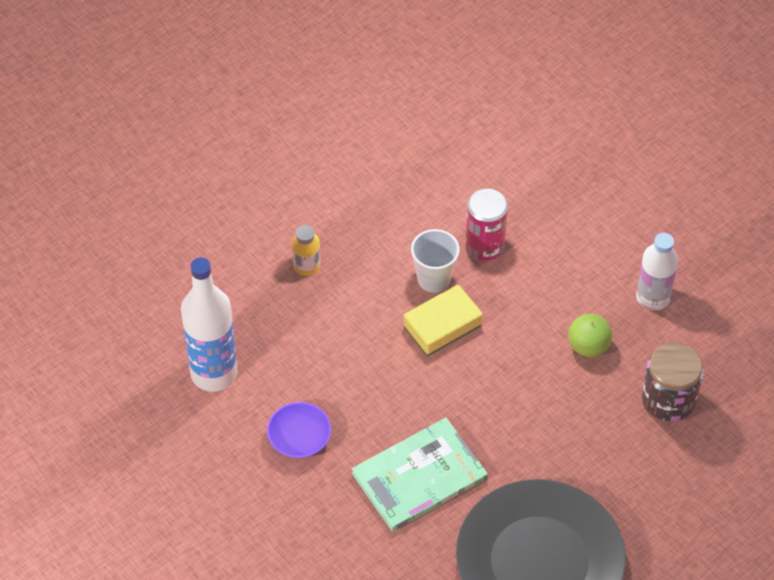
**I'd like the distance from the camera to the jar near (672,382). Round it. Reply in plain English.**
I'd say 319 centimeters.

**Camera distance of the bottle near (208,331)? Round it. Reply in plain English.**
Its depth is about 316 centimeters.

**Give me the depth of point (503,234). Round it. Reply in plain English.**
I'd say 341 centimeters.

